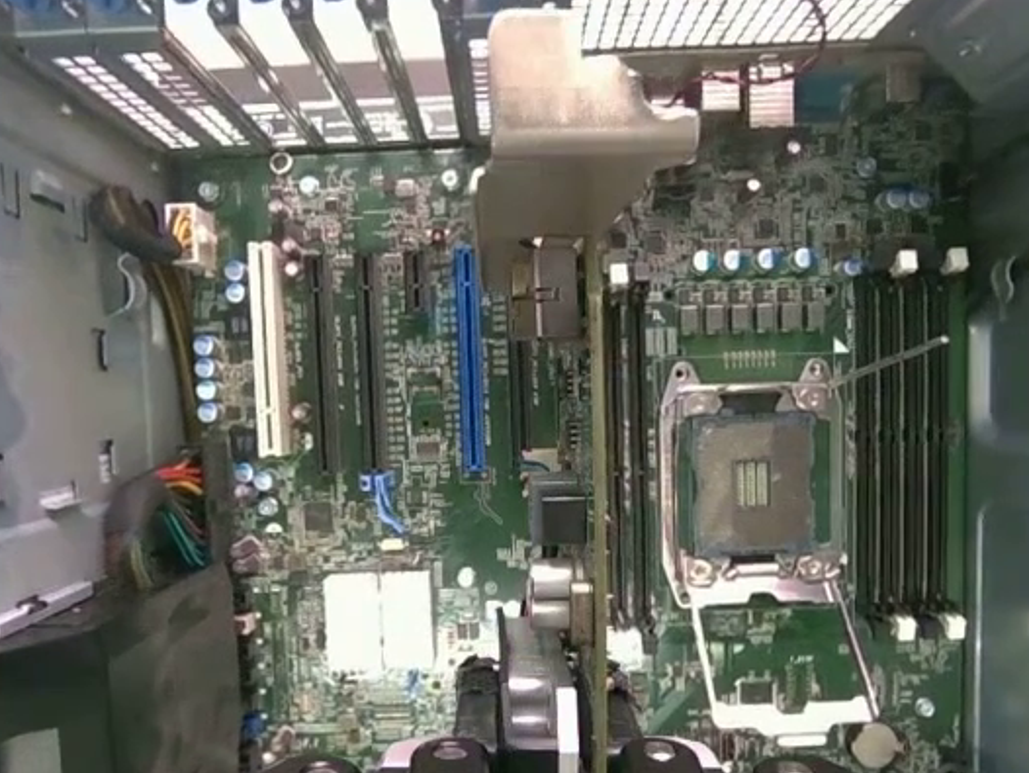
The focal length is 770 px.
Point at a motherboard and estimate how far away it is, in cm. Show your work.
Position in the image: (783, 327)
Opposite edges: (229, 440), (960, 431)
Size in pixels = √((960 − 229)² + (440 − 431)²) = 731 px
Actual size ≈ 30.5 cm
Depth = focal length × actual size ÷ size in pixels = 770 × 30.5 ÷ 731 = 32.1 cm
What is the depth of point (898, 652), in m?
0.326
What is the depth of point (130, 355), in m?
0.284
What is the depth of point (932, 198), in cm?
31.4
